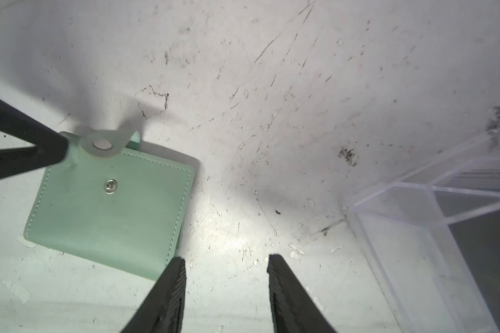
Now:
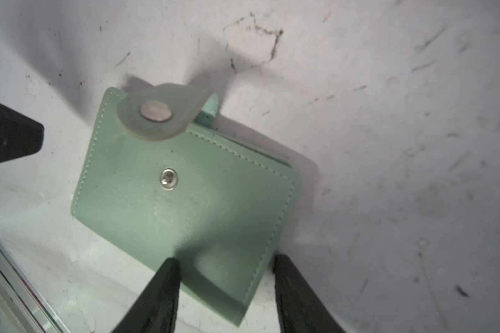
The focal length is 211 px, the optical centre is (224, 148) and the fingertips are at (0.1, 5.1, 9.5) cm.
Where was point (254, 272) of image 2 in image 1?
[173, 235]
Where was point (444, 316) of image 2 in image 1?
[275, 229]
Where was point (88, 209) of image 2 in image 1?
[42, 226]
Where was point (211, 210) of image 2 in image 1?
[141, 200]
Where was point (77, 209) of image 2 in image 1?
[30, 233]
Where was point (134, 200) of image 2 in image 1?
[84, 206]
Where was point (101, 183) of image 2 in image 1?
[55, 202]
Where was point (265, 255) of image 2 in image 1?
[178, 221]
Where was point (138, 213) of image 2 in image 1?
[86, 215]
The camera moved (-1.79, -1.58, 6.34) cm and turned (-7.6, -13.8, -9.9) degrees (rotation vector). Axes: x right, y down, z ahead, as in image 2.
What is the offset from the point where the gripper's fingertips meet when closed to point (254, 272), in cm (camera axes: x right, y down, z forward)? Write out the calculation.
Same point in image 1: (173, 235)
Lens distortion: small
Without the rotation = (173, 235) rotated by (7.6, 13.8, 9.9) degrees = (215, 196)
Shift in y = 196 − 272 = -76 px
Pixels from centre = 196 − 148 = 48 px
Depth = (focal length × move down − pixels from centre × move ahead) ÷ shift = (211 × (-1.58) − 48 × 6.34) ÷ (-76) = (-333.38 − 304.32) ÷ (-76) = -637.7 ÷ (-76) = 8.4 cm
Right of the camera ≈ 1.2 cm
Down from the camera ≈ 4.6 cm
Offset = (right, down, depth) − fingertips = (1.2, 4.6, 8.4) − (0.1, 5.1, 9.5) = (1.1, -0.5, -1.1) cm
Between the fingers? yes
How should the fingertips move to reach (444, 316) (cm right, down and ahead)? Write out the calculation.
Same point in image 1: (275, 229)
Lens distortion: small
Without the rotation = (275, 229) rotated by (7.6, 13.8, 9.9) degrees = (316, 216)
Shift in x = 316 − 444 = -128 px
Pixels from centre = 316 − 224 = 92 px
Depth = (focal length × move right − pixels from centre × move ahead) ÷ shift = (211 × (-1.79) − 92 × 6.34) ÷ (-128) = (-377.69 − 583.28) ÷ (-128) = -960.97 ÷ (-128) = 7.5 cm
Right of the camera ≈ 7.9 cm
Down from the camera ≈ 5.6 cm
Offset = (right, down, depth) − fingertips = (7.9, 5.6, 7.5) − (0.1, 5.1, 9.5) = (7.8, 0.5, -2.0) cm
Between the fingers? no
